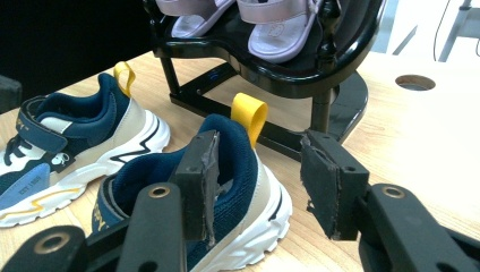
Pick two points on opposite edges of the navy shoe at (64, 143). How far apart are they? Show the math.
Real span ≈ 10.3 cm
Edges: (38, 98), (87, 182)
Span in pixels = √((87 − 38)² + (182 − 98)²) = 97 px
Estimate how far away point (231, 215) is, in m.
0.152
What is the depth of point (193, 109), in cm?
36.6
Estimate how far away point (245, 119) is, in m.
0.163
